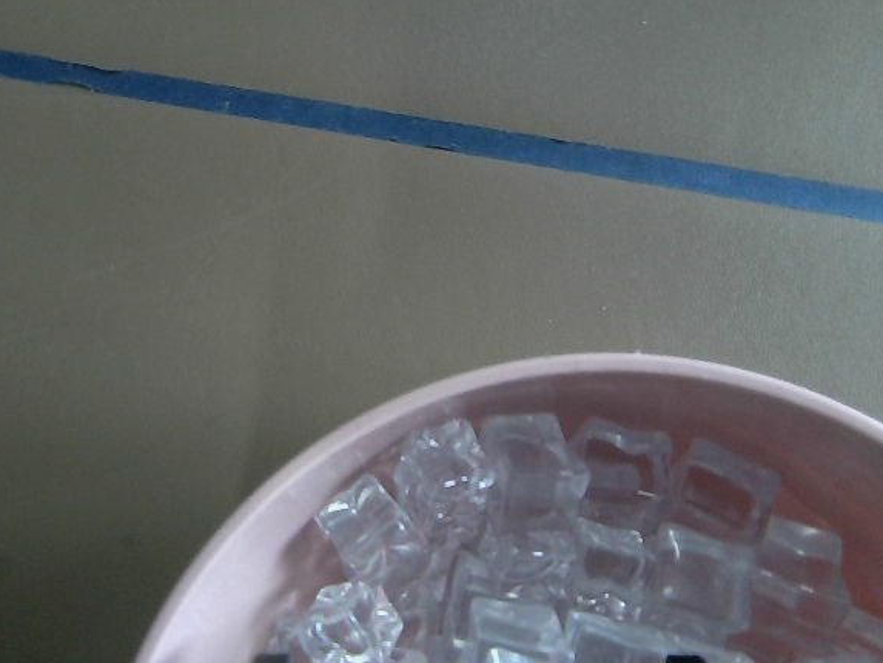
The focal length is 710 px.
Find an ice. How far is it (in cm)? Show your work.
Pixel: (725, 494)
Edge pixels: (706, 532), (735, 455)
Span in the image = √((735 − 706)² + (532 − 455)²) = 82 px
Physical span ≈ 2.1 cm
Distance from the camera = focal length × physical span / span in the image = 710 × 2.1 / 82 = 18.2 cm
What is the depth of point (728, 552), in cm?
17.6
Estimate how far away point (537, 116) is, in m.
0.241
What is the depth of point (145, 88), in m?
0.254
